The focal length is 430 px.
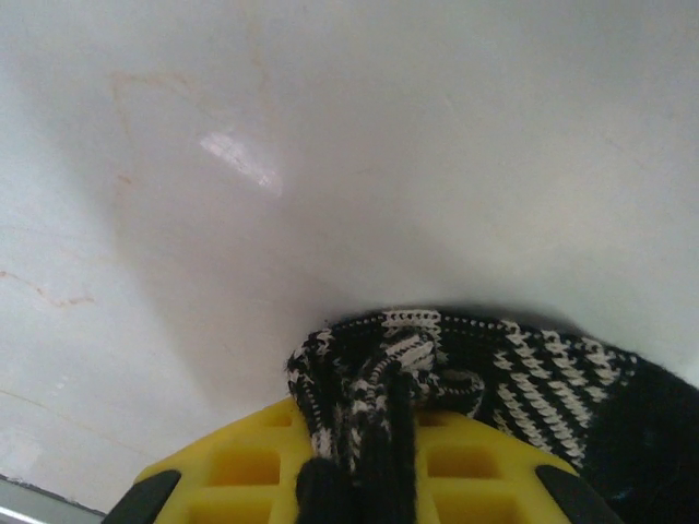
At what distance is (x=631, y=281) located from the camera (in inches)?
3.10

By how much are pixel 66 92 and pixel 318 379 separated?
6.6 cm

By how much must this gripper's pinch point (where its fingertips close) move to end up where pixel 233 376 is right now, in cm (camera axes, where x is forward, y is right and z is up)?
(1.4, -3.1, 0.6)

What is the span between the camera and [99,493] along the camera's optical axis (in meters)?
0.155

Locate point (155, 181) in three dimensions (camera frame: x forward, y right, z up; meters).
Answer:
(0.078, -0.035, 0.015)

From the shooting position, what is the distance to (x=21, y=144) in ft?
0.251

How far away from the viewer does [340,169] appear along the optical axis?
0.238ft

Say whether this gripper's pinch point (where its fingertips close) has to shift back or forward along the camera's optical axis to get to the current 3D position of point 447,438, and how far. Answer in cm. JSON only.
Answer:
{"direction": "back", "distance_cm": 2.1}

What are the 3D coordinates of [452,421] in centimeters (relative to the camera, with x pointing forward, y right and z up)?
(7.8, 1.9, -2.9)

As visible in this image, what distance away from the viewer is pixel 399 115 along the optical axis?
6.6 cm

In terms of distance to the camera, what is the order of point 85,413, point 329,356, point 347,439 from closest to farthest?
1. point 347,439
2. point 329,356
3. point 85,413

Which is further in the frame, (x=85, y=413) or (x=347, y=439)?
(x=85, y=413)

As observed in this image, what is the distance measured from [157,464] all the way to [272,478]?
18 millimetres

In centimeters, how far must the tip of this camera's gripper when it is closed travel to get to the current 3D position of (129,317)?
5.7

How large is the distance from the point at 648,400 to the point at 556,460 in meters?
0.037

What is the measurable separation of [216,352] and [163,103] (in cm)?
5.8

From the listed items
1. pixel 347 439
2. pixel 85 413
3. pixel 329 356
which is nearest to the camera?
pixel 347 439

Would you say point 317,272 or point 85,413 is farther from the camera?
point 85,413

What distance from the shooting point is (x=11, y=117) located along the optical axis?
0.242ft

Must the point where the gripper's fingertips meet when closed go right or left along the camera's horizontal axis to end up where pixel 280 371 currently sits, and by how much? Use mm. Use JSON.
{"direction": "left", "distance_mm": 19}

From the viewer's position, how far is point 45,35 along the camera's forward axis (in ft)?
0.215

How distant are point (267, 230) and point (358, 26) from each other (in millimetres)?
38

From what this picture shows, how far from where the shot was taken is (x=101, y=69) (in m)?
0.067

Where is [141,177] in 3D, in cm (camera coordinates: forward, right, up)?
(7.8, -3.8, 1.5)

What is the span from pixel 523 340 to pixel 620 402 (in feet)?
0.085

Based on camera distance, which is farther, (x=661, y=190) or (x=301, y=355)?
(x=301, y=355)

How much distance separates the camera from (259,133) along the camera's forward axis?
0.071m
